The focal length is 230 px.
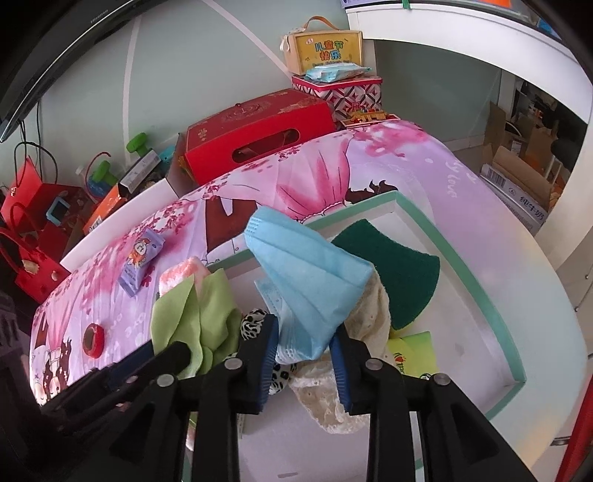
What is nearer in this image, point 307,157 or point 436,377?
point 436,377

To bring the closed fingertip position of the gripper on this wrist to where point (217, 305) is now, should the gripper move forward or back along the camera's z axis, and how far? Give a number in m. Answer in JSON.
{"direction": "forward", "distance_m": 0.037}

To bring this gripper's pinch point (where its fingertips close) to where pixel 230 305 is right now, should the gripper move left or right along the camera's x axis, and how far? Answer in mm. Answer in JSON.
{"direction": "left", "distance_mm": 55}

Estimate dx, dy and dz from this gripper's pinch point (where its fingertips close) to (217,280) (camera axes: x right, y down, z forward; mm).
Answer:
(-70, -21, 50)

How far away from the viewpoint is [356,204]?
0.741 ft

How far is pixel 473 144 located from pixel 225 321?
166.5cm

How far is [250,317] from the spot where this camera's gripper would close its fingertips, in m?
0.05

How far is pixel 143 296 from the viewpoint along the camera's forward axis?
0.26 metres

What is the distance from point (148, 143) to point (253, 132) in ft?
1.31

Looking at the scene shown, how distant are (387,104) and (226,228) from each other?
85.2cm

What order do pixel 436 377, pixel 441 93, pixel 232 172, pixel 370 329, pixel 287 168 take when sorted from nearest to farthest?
1. pixel 436 377
2. pixel 370 329
3. pixel 287 168
4. pixel 232 172
5. pixel 441 93

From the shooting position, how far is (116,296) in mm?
274

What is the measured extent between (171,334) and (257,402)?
0.12m

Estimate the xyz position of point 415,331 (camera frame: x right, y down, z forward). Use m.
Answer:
(0.098, 0.059, 0.170)

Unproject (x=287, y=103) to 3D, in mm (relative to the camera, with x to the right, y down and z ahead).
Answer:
(-33, -380, 452)

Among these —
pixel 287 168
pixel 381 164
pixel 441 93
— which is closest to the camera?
pixel 381 164

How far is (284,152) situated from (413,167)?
225 millimetres

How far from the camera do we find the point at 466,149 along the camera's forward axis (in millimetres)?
1023

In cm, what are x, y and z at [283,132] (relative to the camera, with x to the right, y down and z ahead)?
(-3.7, -28.1, 43.9)

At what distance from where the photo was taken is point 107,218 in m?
0.35

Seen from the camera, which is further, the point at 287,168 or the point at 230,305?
the point at 287,168

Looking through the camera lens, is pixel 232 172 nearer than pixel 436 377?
No

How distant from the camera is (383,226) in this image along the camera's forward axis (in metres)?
0.23

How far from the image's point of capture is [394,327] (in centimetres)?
15.2

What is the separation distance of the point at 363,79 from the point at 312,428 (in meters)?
0.69

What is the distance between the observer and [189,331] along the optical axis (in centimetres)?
15.2

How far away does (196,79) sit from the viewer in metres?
0.45
